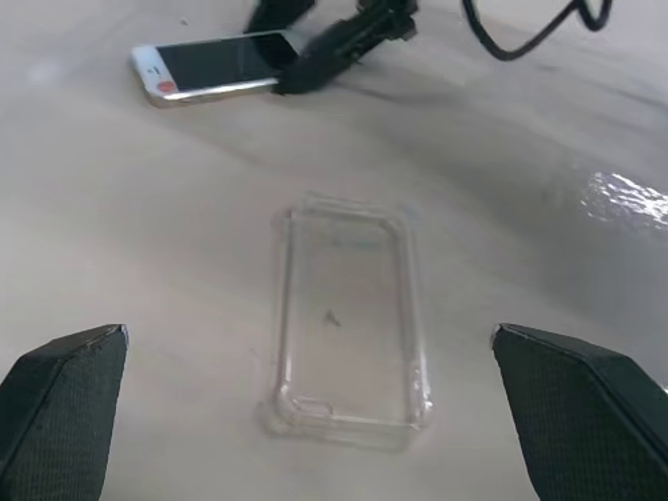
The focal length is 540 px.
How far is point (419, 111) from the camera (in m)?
0.335
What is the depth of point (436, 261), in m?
0.272
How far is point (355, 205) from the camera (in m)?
0.285
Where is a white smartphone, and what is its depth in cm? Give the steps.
Position in the image: (185, 73)
Opposite edges: (141, 77), (294, 60)
Size in the image = √((294 − 141)² + (77 − 60)²) = 154 px
True size ≈ 9.4 cm
Depth = focal length × true size ÷ size in the image = 540 × 9.4 ÷ 154 = 33.0 cm
